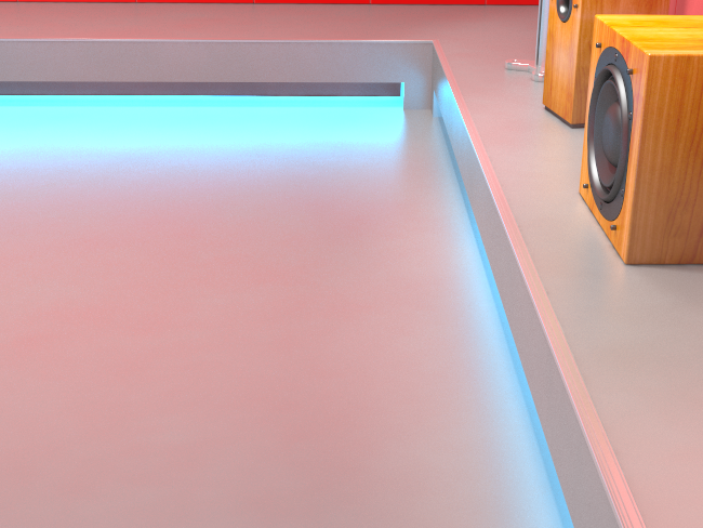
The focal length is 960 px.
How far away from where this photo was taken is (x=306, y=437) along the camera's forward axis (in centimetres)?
159

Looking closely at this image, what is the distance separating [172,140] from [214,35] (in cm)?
54

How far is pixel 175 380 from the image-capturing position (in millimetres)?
1762

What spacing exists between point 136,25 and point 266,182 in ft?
4.05

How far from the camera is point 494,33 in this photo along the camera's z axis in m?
3.51

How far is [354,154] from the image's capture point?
9.78ft

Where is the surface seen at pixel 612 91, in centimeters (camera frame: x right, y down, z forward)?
(47, -31, 169)

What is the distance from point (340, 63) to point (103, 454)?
213 centimetres

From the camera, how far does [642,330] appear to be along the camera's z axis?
139 centimetres

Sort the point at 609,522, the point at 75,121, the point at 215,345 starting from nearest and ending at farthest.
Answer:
the point at 609,522, the point at 215,345, the point at 75,121

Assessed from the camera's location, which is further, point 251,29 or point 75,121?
point 251,29

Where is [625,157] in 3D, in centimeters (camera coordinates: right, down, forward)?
(46, -18, 159)

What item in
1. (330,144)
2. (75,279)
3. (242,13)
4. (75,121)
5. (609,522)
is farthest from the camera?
(242,13)

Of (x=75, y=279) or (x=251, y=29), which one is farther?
(x=251, y=29)

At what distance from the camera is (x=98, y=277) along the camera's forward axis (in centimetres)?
216

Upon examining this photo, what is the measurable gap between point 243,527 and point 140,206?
4.44 ft

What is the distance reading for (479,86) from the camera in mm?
2757

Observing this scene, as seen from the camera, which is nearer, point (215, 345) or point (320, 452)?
point (320, 452)

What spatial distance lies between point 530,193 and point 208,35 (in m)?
1.88

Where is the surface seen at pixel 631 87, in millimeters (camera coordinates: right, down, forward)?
(460, -291, 1550)

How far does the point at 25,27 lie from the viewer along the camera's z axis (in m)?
3.56

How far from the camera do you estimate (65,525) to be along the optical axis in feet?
4.61

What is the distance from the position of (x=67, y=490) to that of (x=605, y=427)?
0.81 meters
